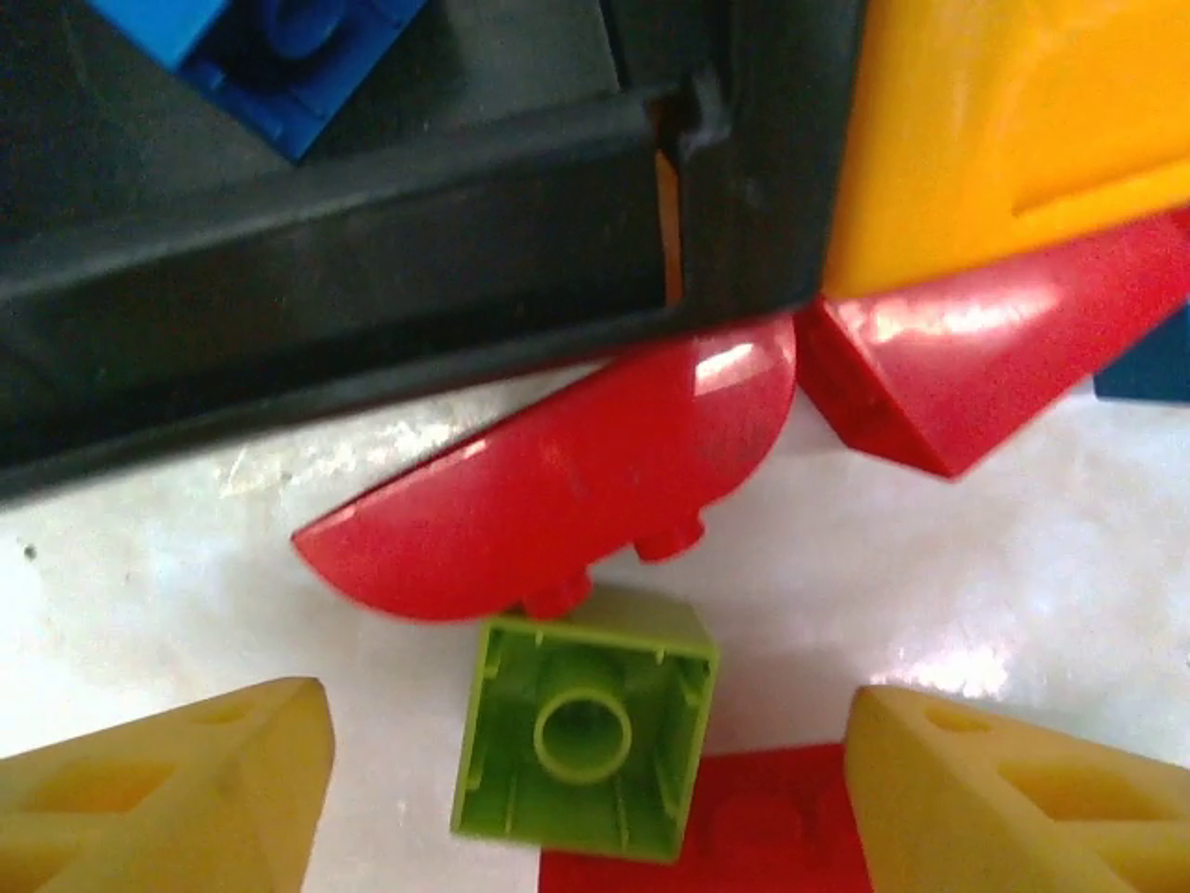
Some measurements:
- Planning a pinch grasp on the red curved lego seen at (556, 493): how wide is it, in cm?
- Best guess: 2.0 cm.
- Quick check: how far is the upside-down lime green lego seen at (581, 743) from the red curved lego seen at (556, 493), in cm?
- The distance is about 4.1 cm.
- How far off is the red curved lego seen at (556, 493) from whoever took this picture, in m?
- I'd estimate 0.085 m.
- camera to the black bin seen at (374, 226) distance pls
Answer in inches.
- Maybe 2.5 in.
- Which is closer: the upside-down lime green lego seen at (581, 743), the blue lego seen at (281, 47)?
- The blue lego is nearer the lens.
